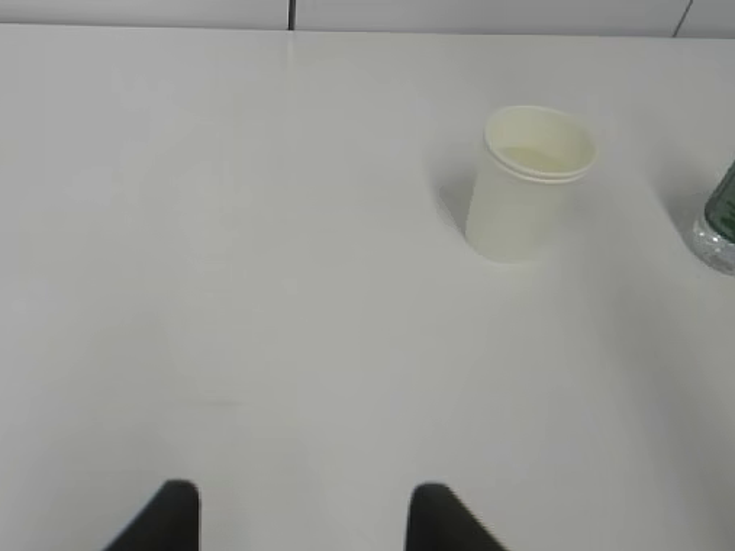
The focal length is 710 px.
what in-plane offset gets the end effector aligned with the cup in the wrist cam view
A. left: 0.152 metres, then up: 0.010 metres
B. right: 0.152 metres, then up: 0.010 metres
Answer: B
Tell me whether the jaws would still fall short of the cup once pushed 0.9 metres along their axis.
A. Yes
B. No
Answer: B
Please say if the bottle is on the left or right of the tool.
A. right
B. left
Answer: A
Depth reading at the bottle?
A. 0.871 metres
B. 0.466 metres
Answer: B
